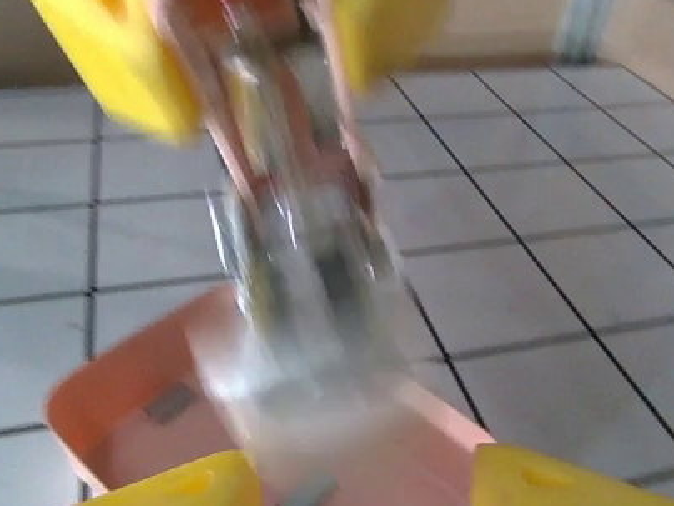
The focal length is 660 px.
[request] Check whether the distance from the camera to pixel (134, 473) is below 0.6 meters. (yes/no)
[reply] yes
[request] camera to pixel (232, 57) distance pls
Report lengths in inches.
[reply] Maybe 3.4 inches.
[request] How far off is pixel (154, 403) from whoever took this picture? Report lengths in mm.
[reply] The camera is 343 millimeters from pixel (154, 403).
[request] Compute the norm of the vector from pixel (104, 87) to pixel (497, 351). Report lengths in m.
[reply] My estimate is 0.339 meters.
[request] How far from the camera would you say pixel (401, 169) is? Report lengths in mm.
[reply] Looks like 558 millimeters.
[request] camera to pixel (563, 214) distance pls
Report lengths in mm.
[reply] Roughly 519 millimeters.
